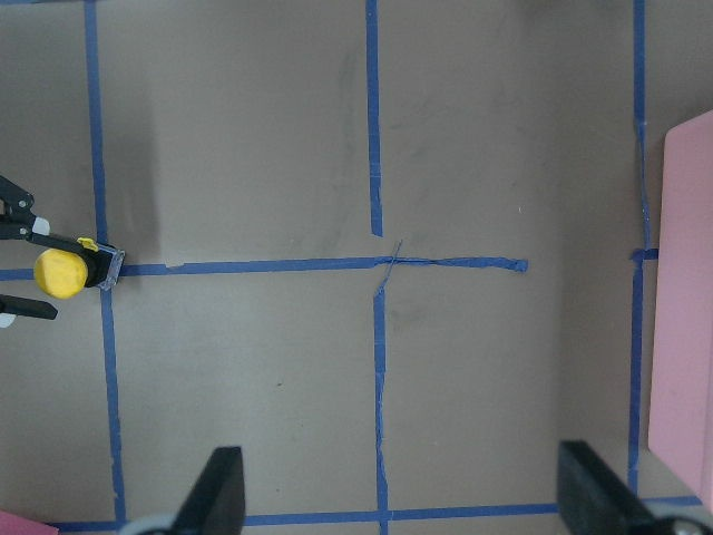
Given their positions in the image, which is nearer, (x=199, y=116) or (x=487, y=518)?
(x=199, y=116)

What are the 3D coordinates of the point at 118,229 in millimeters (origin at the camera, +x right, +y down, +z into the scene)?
(-210, -35, 455)

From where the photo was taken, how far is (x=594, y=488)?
122mm

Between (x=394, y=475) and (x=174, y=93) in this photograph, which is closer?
(x=174, y=93)

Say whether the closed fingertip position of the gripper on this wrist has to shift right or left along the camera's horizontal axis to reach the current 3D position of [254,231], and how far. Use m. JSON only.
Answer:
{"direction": "left", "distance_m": 0.103}

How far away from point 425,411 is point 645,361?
20.7 cm

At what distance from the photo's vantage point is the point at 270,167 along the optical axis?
45.3cm

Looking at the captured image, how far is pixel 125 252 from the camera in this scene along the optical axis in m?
0.455

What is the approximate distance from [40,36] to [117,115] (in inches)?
3.65

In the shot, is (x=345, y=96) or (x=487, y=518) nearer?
(x=345, y=96)

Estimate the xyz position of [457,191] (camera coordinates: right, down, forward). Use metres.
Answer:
(0.088, -0.069, 0.457)

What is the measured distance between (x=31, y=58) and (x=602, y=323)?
553 millimetres

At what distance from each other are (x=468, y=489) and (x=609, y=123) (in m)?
0.355

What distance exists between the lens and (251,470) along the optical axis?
1.555ft

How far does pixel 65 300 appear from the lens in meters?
0.459

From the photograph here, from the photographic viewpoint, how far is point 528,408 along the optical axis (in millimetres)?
473

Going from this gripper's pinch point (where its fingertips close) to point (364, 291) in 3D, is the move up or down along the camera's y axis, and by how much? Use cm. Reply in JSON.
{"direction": "up", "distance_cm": 3.8}

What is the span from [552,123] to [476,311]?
0.586ft

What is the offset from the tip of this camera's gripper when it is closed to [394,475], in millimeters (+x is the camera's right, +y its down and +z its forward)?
(22, 132, 316)

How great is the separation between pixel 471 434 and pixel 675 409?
17.1 cm

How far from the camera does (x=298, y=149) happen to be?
452 millimetres

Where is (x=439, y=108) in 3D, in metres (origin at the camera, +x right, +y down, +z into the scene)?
(0.071, -0.140, 0.451)

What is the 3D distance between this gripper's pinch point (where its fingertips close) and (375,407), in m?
0.318

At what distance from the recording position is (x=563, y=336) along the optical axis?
1.539ft

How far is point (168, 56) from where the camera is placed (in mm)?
444
